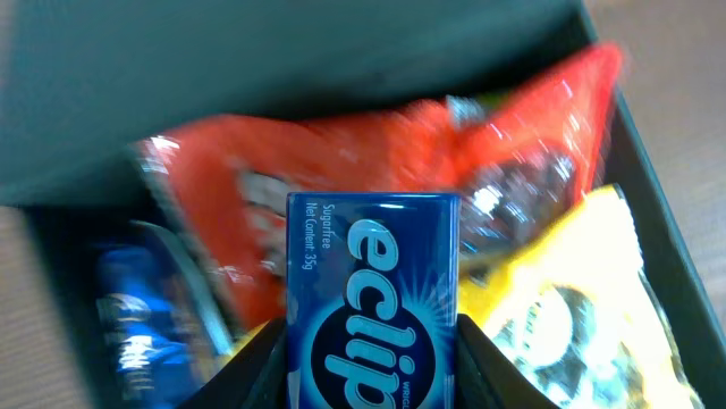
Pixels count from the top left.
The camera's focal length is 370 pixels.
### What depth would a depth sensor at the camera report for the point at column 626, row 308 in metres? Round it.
0.12 meters

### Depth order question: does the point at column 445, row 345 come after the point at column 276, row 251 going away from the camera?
No

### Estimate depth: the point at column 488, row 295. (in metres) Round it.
0.13 meters

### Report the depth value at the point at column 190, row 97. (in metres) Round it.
0.11 meters

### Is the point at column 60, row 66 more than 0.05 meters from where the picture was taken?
Yes

